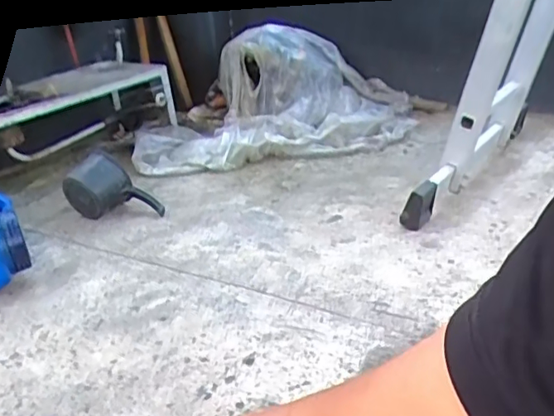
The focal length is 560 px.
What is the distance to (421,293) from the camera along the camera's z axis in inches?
37.69

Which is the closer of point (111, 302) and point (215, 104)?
point (111, 302)

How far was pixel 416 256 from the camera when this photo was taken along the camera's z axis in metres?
1.068

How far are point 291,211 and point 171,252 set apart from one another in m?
0.299

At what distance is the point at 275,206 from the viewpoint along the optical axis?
52.02 inches

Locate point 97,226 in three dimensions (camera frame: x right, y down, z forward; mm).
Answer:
(-427, 44, 1327)

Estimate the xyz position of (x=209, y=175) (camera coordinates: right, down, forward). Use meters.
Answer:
(-0.184, -0.090, 1.534)

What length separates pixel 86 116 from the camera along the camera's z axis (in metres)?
1.652

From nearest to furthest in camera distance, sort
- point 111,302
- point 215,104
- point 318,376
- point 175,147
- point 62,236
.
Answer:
point 318,376, point 111,302, point 62,236, point 175,147, point 215,104

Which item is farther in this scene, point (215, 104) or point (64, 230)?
point (215, 104)

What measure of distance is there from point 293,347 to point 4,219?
0.615m

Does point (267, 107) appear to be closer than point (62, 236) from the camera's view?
No

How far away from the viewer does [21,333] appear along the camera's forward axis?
0.975 metres

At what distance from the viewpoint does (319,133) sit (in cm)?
165.8

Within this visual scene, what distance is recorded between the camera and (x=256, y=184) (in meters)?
1.456

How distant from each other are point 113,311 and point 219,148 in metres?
0.722

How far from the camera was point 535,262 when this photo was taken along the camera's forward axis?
0.709ft

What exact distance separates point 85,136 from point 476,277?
3.887 feet

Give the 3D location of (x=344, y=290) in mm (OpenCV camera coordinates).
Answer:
(121, 147, 998)

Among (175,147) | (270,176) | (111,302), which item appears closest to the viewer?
(111,302)

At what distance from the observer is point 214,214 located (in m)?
1.321

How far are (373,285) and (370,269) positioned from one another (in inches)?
1.84

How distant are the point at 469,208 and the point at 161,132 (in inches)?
36.90
